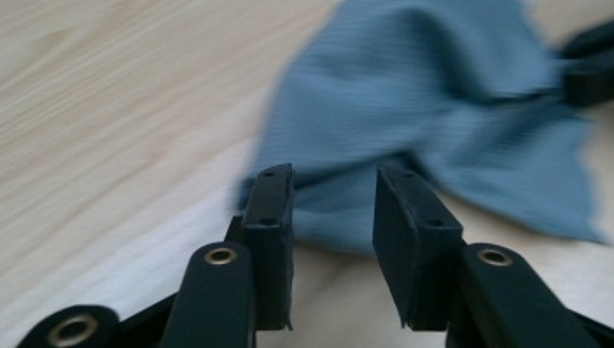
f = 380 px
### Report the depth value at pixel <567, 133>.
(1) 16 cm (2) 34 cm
(1)

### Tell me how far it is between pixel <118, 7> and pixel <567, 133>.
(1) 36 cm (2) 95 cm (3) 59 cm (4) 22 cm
(4)

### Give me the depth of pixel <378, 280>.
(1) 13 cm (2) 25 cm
(1)

